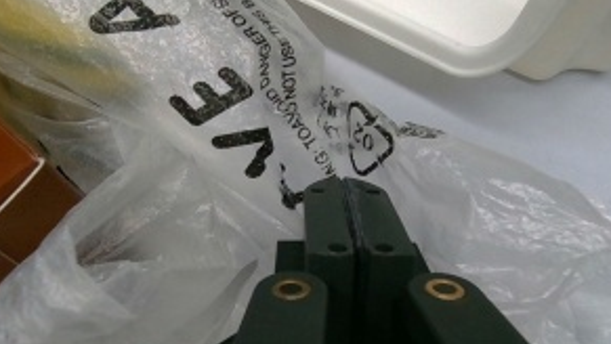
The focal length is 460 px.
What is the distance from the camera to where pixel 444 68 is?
0.115 meters

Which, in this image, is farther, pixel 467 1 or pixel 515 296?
pixel 467 1

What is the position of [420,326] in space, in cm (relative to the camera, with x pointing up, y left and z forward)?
(-2.1, -1.6, 6.2)

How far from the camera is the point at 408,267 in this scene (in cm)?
7.0

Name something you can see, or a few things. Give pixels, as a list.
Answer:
- bag [204, 108]

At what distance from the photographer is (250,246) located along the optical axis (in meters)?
0.091

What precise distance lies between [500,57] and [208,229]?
0.075m

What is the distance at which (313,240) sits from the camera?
0.247 feet

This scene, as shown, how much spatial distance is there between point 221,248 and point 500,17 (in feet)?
0.391

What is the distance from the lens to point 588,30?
0.116m

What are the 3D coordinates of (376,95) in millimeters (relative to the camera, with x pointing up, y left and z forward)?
(22, -21, 135)

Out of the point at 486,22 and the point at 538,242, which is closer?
the point at 538,242

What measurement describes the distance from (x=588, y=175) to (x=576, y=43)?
0.113ft

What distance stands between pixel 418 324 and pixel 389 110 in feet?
0.262

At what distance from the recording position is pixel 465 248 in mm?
94

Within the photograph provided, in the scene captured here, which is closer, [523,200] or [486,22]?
[523,200]

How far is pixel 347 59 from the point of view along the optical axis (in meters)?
0.142

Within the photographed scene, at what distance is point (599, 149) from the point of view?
0.413 feet
